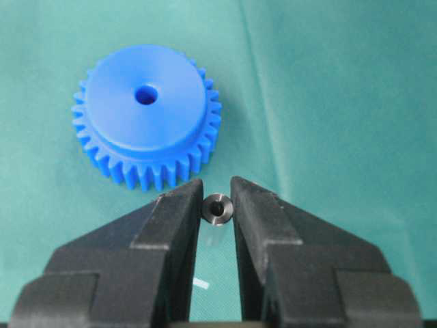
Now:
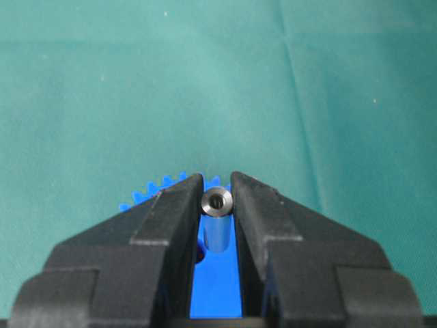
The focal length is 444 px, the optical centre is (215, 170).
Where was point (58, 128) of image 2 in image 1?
[21, 10]
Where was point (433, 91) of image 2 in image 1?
out of view
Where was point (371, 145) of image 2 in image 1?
[290, 14]
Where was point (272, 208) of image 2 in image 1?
on the gripper
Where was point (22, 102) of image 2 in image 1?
out of view
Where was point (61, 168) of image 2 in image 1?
[26, 41]
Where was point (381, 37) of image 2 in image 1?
out of view
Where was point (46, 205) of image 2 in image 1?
[16, 71]
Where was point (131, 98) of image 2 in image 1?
out of view
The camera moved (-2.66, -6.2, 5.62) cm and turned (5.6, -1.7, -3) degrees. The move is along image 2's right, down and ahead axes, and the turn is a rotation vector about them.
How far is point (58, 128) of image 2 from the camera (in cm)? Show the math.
Same point in image 1: (21, 10)
Lens distortion: small
With the camera's turn undone = (21, 10) rotated by (-5.6, 1.7, 3) degrees = (49, 50)
Shift in y = 50 - 128 = -78 px
Pixels from centre = 50 - 170 = -120 px
Depth = (focal length * move down - pixels from centre * move ahead) / shift = (444 * (-6.2) - (-120) * 5.62) / (-78) = (-2752.8 - (-674.4)) / (-78) = -2078.4 / (-78) = 26.6 cm
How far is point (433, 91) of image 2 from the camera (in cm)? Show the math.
Same point in image 1: out of view, so can't triangulate
Depth ~ 28.8 cm
